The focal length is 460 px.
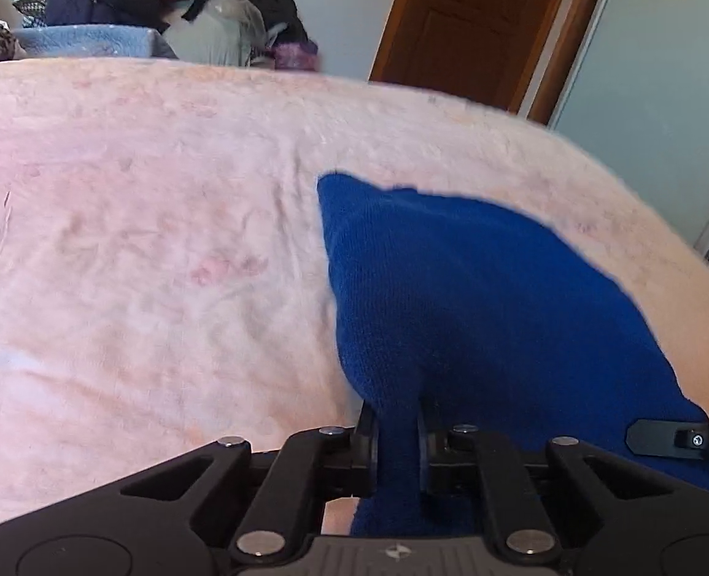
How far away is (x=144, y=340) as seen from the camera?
20.8 centimetres

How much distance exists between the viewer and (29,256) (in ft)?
0.743

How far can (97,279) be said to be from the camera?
229 millimetres

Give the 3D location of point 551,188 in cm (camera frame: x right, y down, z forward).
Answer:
(23.7, -12.3, 51.4)

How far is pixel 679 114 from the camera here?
0.823 m

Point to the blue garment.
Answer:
(464, 307)

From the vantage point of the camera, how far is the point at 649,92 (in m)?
0.921

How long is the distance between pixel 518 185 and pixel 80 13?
1572 mm

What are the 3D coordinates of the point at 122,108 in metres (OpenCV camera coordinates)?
(-0.251, -0.190, 0.420)

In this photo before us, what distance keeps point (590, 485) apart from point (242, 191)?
31.7cm

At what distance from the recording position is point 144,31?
754 millimetres

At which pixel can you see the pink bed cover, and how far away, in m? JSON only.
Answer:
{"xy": [126, 233], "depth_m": 0.266}

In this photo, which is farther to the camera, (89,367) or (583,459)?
(89,367)

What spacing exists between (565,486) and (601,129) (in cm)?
131.1

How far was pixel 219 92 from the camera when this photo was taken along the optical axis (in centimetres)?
51.7

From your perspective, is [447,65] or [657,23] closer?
[657,23]

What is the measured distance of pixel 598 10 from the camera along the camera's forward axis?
3.569 feet

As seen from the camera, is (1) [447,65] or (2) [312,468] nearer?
(2) [312,468]

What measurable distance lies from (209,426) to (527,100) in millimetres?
2670
